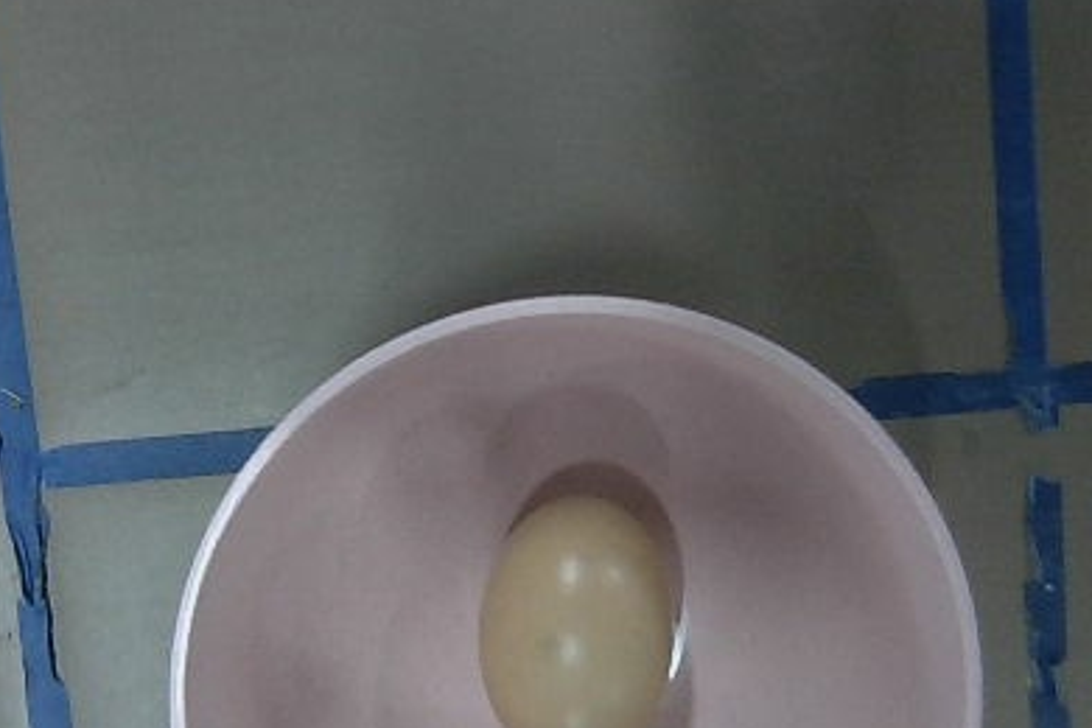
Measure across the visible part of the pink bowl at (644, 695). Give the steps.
Real size ≈ 14.8 cm
Edges: (172, 695), (978, 695)
Apparent size = 978 - 172 = 806 px
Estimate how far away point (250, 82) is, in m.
0.290
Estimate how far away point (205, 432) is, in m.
0.298
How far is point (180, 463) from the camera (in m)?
0.299
